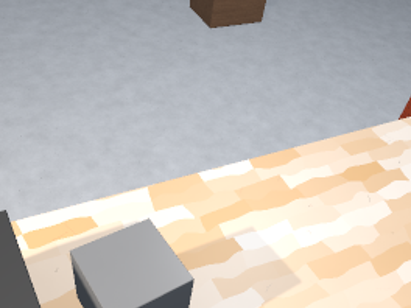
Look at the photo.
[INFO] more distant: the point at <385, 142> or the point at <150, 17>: The point at <150, 17>.
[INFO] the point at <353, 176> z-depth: 48.1 cm.
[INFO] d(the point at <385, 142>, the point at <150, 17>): 201.6 cm.
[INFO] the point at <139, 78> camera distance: 195.9 cm.
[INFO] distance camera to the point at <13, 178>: 145.0 cm.
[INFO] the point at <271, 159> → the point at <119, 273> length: 24.4 cm.
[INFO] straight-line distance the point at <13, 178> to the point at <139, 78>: 72.3 cm.
